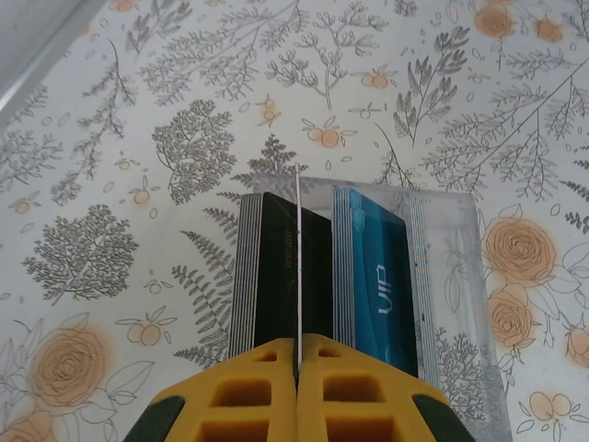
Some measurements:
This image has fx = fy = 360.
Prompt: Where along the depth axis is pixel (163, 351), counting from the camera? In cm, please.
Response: About 18.8cm.

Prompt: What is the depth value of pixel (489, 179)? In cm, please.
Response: About 22.1cm.

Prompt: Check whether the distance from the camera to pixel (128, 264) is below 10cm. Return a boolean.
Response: False

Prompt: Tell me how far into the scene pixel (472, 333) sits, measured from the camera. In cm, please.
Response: About 18.9cm.

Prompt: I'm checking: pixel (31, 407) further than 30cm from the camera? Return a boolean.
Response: False

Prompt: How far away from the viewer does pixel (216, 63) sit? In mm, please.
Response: About 255mm.

